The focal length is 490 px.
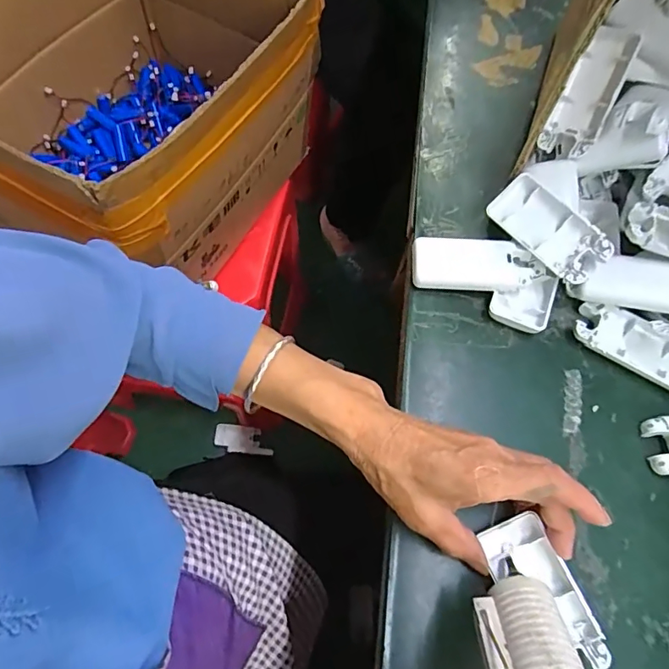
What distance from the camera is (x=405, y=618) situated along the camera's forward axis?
306mm

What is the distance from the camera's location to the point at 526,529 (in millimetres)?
326

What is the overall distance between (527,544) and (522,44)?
0.479 metres

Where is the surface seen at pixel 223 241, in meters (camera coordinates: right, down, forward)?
(-0.140, -0.117, 0.613)

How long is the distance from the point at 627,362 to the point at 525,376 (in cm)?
7.8

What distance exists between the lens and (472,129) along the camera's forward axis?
462 mm

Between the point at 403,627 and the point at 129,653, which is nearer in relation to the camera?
the point at 129,653

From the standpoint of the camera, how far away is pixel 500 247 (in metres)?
0.387

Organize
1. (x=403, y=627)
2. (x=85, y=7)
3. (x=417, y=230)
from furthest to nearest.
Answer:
(x=85, y=7), (x=417, y=230), (x=403, y=627)

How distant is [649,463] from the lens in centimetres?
35.2

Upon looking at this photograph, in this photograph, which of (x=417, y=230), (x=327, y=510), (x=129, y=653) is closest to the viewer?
(x=129, y=653)

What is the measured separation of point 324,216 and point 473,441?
0.939 metres

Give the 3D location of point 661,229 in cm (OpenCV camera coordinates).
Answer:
(25.1, -8.0, 37.3)

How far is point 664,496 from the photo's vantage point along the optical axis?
347 millimetres

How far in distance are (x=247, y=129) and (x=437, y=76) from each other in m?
0.196

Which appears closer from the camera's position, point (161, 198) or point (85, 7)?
point (161, 198)

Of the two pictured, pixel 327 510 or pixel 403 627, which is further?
pixel 327 510

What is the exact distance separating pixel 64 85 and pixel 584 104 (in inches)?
24.41

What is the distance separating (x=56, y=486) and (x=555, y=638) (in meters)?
0.308

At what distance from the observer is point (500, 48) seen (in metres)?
0.498

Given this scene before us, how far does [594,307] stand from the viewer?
15.25 inches

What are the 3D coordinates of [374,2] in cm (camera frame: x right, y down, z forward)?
(6.2, -51.3, 75.1)

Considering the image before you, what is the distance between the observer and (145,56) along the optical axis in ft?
2.337
